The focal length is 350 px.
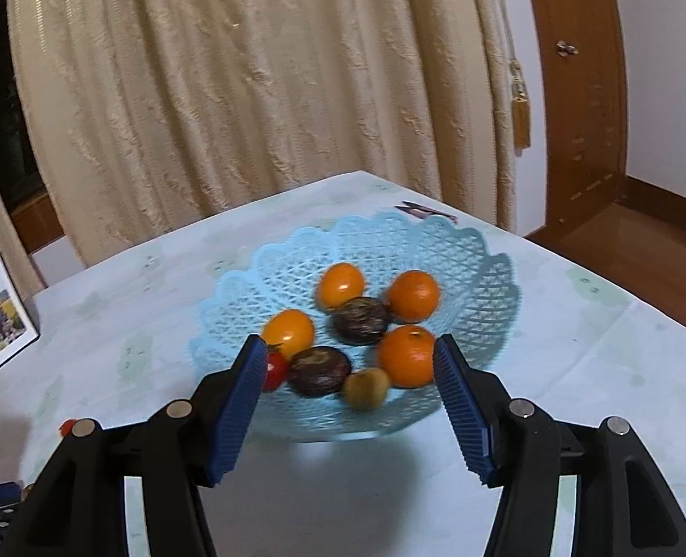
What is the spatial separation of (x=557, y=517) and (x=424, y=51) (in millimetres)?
943

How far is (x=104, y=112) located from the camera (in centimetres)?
48.6

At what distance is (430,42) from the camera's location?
0.710 meters

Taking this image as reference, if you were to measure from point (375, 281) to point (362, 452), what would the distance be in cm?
15.1

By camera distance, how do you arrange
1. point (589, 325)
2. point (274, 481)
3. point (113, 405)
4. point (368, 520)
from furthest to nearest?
point (113, 405)
point (589, 325)
point (274, 481)
point (368, 520)

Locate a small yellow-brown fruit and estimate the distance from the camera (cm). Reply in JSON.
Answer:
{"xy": [366, 388], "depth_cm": 18.8}

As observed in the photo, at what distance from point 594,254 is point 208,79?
5.674ft

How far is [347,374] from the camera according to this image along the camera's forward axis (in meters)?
0.206

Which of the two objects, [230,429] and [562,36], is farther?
[562,36]

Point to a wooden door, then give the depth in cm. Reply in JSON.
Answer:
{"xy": [576, 73], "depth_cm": 108.8}

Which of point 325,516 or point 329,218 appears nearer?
point 325,516

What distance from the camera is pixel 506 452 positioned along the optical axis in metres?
0.066

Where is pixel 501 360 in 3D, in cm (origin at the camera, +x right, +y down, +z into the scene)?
(10.3, 5.5, 20.6)

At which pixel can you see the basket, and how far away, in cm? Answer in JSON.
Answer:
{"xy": [475, 252], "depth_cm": 23.7}

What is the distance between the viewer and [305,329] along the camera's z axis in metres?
0.234

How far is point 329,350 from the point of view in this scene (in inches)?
8.63

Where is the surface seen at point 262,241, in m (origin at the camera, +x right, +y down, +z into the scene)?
(-0.103, -0.047, 0.435)

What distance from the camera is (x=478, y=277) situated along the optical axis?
0.231 metres

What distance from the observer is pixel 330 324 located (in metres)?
0.273

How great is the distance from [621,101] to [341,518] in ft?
7.553

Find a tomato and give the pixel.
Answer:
(275, 370)
